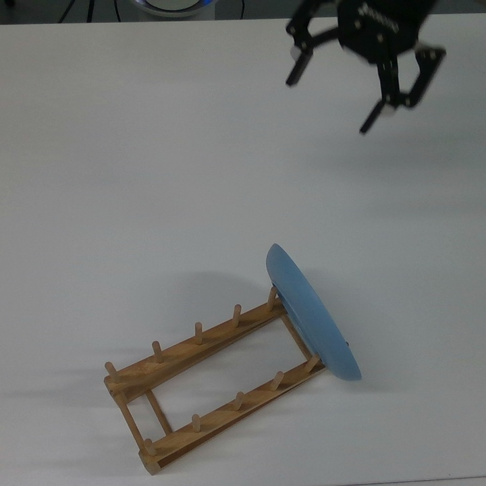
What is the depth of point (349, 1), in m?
0.570
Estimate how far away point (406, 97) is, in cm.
57.4
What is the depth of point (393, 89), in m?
0.578
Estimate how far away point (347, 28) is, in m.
0.572
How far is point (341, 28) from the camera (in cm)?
57.6
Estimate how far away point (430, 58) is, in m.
0.553
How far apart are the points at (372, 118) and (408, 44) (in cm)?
7.6
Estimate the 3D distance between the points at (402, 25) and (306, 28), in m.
0.102
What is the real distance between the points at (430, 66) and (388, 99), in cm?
4.8
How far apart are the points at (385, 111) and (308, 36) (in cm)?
10.7
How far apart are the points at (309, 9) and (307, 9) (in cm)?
0.2
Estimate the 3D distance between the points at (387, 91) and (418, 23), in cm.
6.6
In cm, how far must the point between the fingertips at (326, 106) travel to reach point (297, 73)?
4.6
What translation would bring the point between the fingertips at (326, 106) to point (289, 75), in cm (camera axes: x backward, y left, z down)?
0.4, 3.9, -3.1
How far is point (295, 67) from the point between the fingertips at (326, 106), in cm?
5.1
